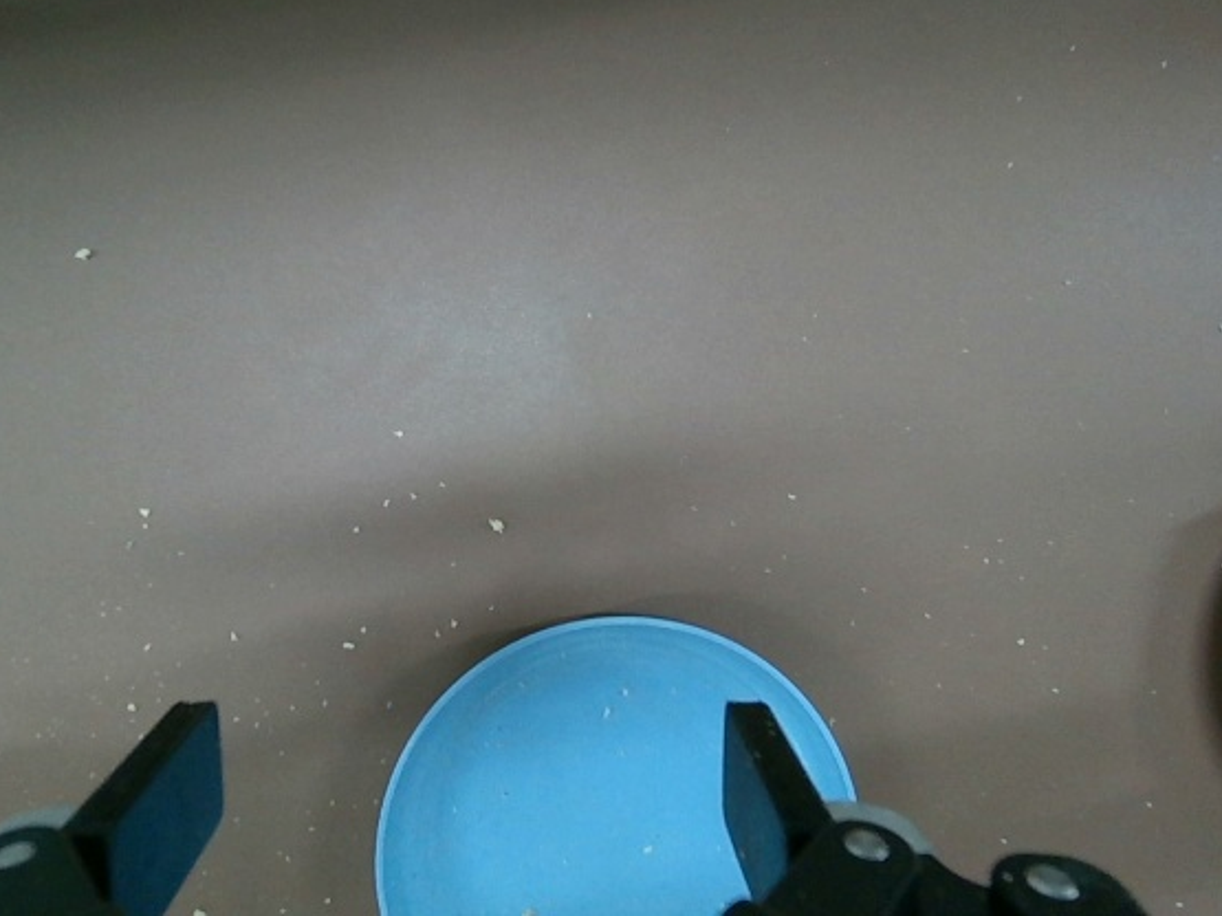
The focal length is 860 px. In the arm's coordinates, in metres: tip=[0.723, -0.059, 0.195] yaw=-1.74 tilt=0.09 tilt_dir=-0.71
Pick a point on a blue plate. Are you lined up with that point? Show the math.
Blue plate: pixel (558, 784)
Going straight down, the gripper lands at: (486, 535)
Gap right in the image ≈ 0.028 m
Gap up in the image ≈ -0.107 m
Image right, in the arm's axes = (cos(yaw), sin(yaw)) = (cos(-1.74), sin(-1.74)) = (-0.168, -0.986)
Image up, in the arm's axes = (-sin(yaw), cos(yaw)) = (0.986, -0.168)
Move = gap right × image right + gap up × image up = 0.028 × (-0.168, -0.986) + (-0.107) × (0.986, -0.168) = (-0.110, -0.010) m
Goal = tip + move = (0.723, -0.059) + (-0.110, -0.010) = (0.613, -0.069) m
Distance to move = √((-0.110)² + (-0.010)²) = 0.110 m
Lined up (within 0.02 m)? 0.110 ≥ 0.02, so no
